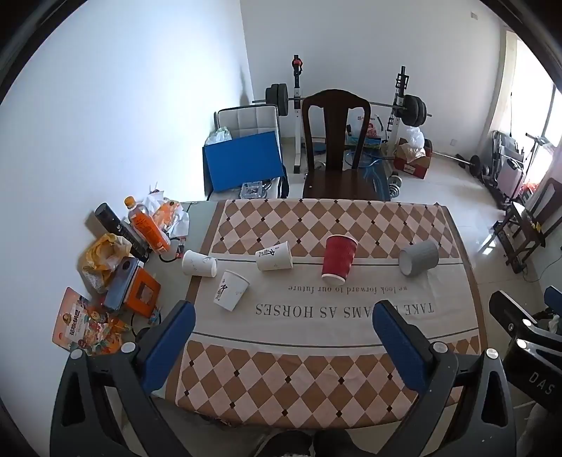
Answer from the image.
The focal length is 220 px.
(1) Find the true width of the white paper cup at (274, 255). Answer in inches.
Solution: around 2.4 inches
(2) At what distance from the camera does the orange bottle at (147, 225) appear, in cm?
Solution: around 54.0 centimeters
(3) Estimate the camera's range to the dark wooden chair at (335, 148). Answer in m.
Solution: around 1.249 meters
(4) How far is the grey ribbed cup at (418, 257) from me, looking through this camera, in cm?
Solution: around 48.6 centimeters
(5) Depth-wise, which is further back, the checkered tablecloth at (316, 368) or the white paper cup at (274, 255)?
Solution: the white paper cup
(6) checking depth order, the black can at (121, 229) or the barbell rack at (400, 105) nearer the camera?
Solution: the black can
